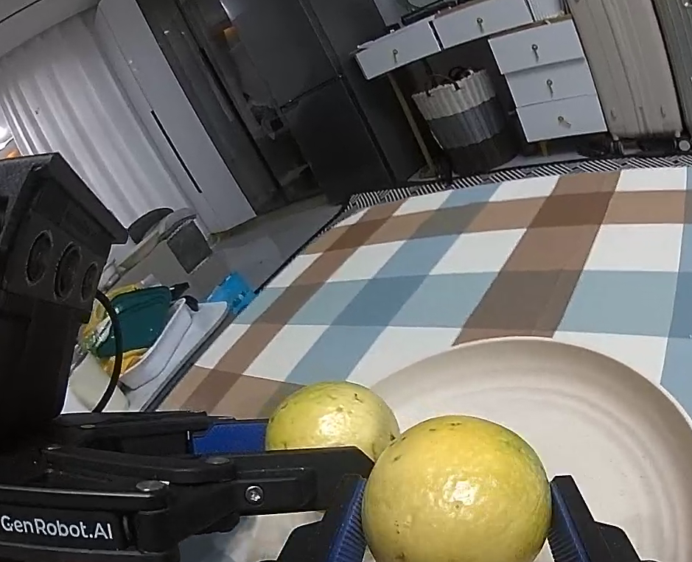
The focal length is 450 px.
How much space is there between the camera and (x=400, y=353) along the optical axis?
0.971 feet

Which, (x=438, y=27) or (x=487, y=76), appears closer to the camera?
(x=438, y=27)

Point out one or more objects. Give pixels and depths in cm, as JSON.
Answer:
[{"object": "greener fruit", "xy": [333, 420], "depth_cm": 14.9}]

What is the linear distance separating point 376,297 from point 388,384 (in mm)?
149

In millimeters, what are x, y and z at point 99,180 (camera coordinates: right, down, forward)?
(-1947, -861, 3118)

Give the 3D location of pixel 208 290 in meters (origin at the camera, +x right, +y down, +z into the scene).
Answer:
(-0.534, 0.018, 1.708)

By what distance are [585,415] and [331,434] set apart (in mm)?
111

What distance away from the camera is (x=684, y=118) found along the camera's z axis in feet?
3.97

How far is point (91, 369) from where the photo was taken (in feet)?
2.30

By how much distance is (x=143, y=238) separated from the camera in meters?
1.82

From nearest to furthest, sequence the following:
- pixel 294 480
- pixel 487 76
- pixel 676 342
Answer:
pixel 294 480, pixel 676 342, pixel 487 76

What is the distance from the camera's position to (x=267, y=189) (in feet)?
10.04

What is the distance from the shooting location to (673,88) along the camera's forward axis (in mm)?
1169

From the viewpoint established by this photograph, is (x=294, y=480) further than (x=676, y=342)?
No

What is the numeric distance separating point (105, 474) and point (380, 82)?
2.24m

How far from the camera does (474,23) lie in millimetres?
1505

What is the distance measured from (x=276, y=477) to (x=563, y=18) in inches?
68.09

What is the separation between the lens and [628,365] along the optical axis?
156 mm
